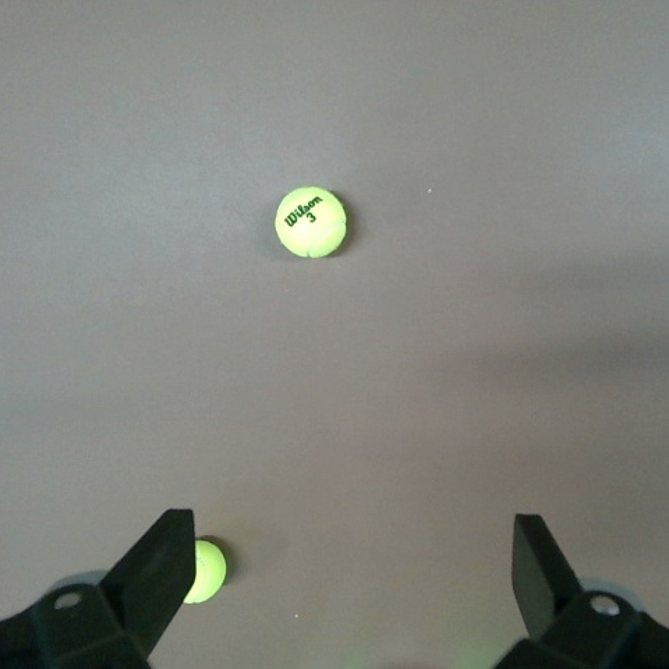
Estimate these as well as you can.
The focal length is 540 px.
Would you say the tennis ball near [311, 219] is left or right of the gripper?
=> I'd say left.
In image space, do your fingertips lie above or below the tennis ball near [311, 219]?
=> In the image, the fingertips are below the tennis ball near [311, 219].
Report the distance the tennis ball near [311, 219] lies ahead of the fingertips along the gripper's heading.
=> The tennis ball near [311, 219]: 13.8 inches.
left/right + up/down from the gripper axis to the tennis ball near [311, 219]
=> It's 2.5 inches to the left and 5.7 inches up.
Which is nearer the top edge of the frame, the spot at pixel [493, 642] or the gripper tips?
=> The gripper tips are nearer the top of the frame than the spot at pixel [493, 642].
